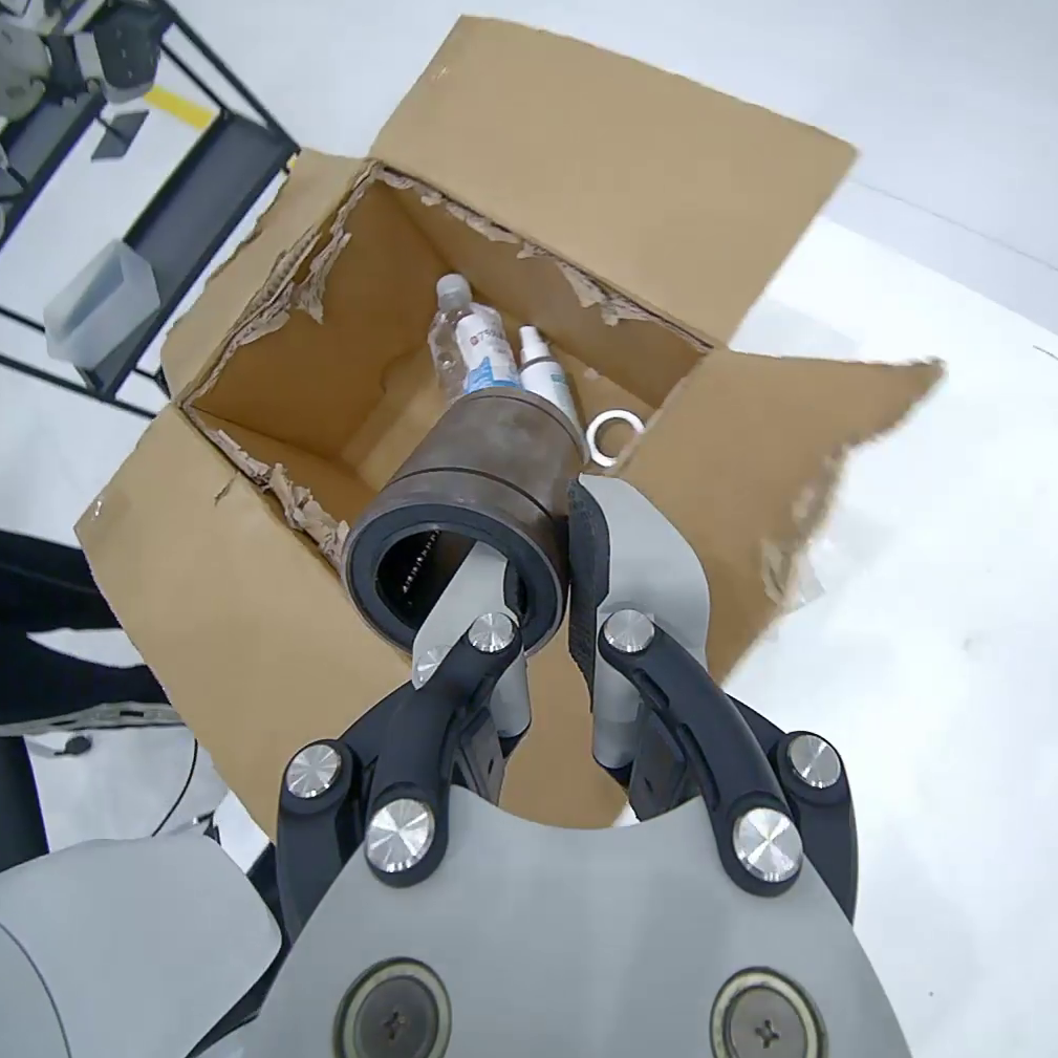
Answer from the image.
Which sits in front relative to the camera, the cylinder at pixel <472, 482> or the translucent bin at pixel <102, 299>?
The cylinder.

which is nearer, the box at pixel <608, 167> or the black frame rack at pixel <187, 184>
The box.

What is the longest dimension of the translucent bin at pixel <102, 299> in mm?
296 millimetres.

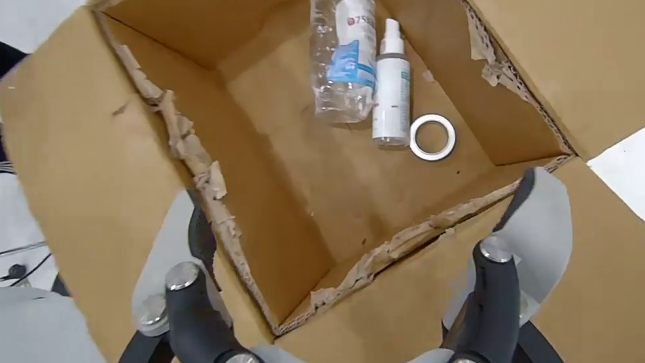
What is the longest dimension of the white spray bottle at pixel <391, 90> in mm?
140 millimetres.

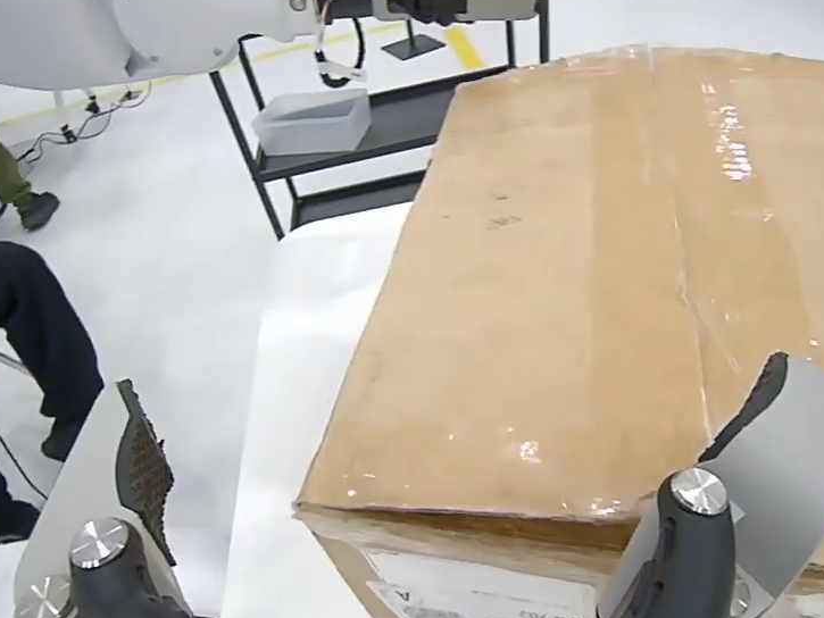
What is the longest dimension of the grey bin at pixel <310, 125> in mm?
289 millimetres.

